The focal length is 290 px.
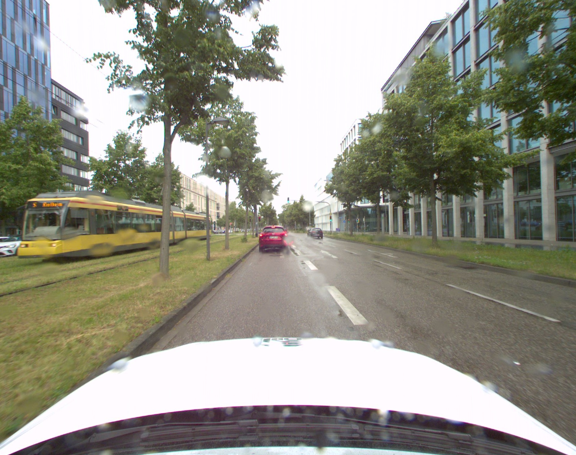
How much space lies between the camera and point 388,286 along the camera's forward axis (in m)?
7.39

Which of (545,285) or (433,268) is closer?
(545,285)

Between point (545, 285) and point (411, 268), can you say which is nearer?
point (545, 285)

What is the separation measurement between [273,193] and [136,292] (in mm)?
31827

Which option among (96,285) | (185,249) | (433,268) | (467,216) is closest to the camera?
(96,285)

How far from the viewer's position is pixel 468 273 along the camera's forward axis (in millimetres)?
9496

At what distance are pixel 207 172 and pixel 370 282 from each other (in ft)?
33.4

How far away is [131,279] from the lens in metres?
8.06

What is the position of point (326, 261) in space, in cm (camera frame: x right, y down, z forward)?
(165, 147, 1299)

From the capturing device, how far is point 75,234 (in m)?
13.0

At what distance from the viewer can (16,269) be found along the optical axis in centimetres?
1071

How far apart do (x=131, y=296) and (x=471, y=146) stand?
15.5 m

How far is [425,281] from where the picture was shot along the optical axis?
8158 millimetres

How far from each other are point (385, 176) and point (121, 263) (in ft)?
72.4

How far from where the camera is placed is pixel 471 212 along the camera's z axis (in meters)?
38.0

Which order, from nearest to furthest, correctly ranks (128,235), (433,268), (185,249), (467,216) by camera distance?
(433,268)
(128,235)
(185,249)
(467,216)

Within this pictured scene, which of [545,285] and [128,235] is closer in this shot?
[545,285]

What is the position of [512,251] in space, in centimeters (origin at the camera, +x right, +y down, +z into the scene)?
(1113, 120, 1529)

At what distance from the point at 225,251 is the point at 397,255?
9420 mm

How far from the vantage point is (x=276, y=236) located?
17.5m

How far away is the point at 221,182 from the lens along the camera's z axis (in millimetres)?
17368

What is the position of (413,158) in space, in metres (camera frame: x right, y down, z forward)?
(7.44, -4.11, 18.01)

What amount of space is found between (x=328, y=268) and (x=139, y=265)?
299 inches
